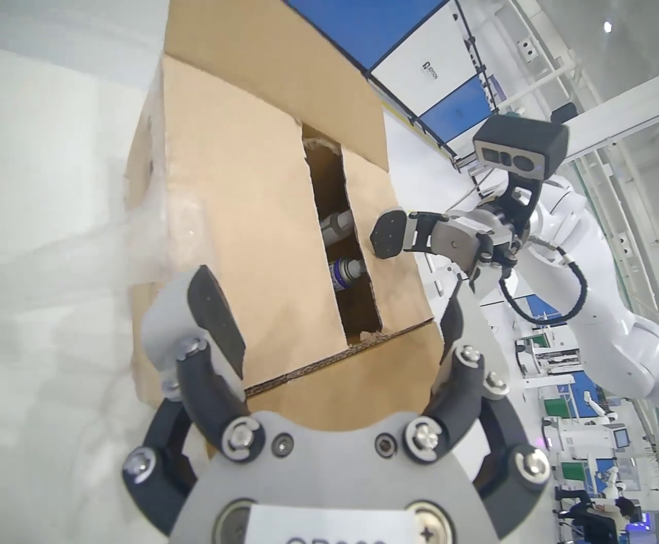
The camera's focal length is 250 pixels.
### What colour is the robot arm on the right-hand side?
The robot arm on the right is mostly white.

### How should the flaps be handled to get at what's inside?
Lift them gently, one at a time.

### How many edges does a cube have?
A cube has twelve edges.

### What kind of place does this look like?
It looks like a bright indoor robotics lab or workshop.

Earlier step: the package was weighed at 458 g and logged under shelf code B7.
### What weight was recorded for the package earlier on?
The package was recorded at 458 g.

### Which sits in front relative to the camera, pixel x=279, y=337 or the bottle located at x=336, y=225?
pixel x=279, y=337

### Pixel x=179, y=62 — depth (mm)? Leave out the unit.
164

